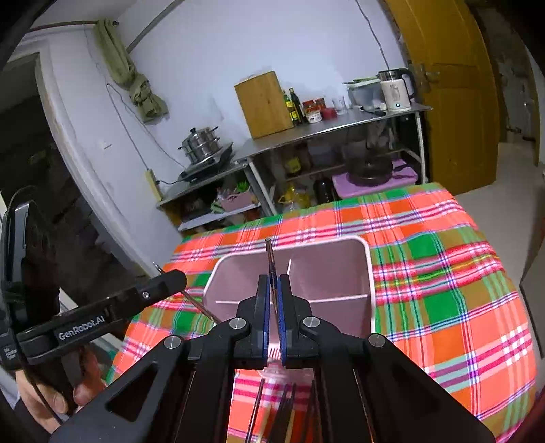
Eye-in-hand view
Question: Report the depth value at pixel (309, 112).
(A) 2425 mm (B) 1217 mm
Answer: (B) 1217 mm

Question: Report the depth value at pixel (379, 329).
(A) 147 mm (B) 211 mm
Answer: (B) 211 mm

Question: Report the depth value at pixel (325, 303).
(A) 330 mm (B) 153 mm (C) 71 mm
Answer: (B) 153 mm

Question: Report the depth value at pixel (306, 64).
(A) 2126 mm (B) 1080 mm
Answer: (B) 1080 mm

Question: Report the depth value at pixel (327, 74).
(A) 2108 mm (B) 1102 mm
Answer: (B) 1102 mm

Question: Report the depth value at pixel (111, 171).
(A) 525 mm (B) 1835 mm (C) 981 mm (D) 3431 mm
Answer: (C) 981 mm

